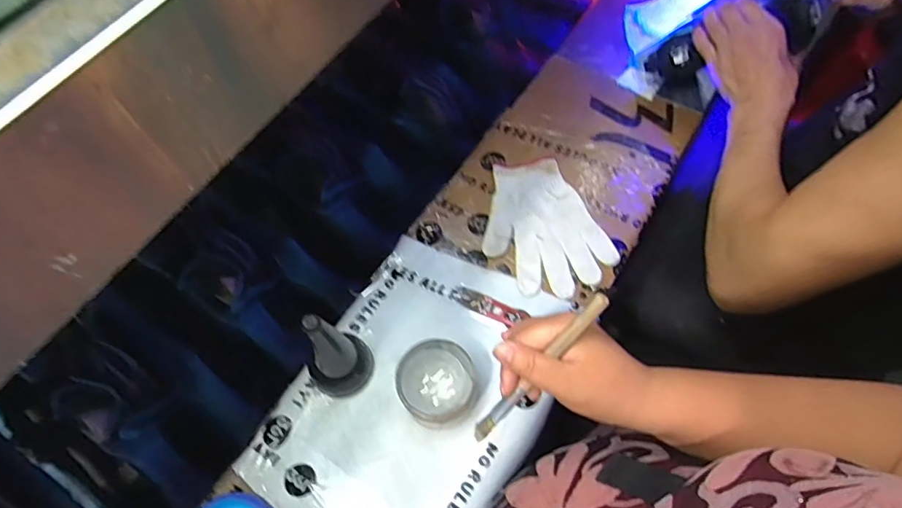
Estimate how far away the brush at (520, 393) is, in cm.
37.8
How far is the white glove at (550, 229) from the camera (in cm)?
65.1
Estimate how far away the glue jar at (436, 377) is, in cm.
54.3
